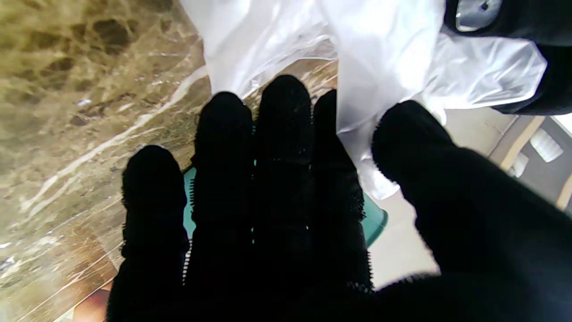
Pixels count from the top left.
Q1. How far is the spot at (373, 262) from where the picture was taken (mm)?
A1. 584 mm.

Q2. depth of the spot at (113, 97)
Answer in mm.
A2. 95 mm.

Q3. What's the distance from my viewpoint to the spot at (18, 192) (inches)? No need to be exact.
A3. 4 in.

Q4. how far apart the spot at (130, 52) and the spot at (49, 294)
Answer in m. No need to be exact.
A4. 0.28 m.

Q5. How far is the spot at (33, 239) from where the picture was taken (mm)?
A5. 136 mm.

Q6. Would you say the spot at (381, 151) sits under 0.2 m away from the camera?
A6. Yes.

